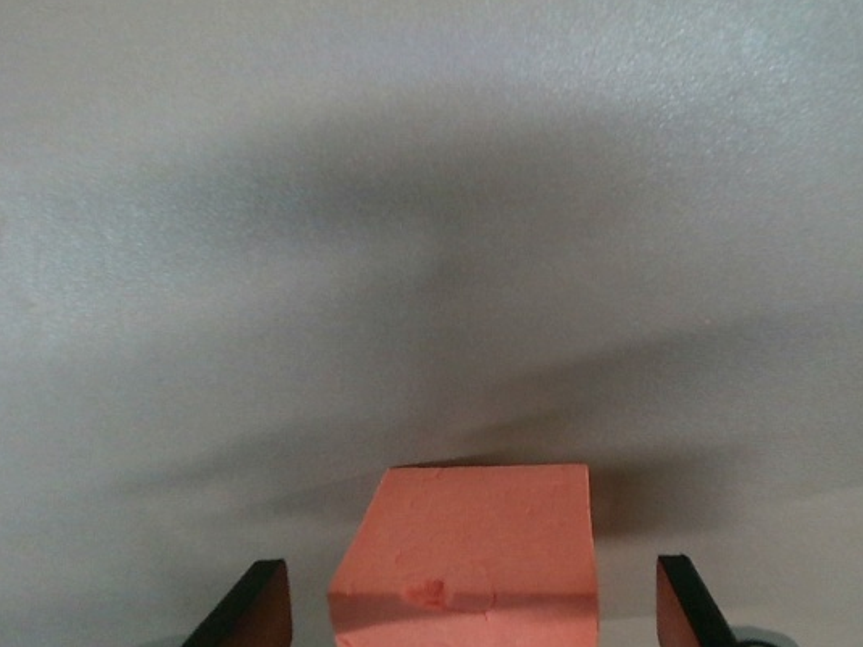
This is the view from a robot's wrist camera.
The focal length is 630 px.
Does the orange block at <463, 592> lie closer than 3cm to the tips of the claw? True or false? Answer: True
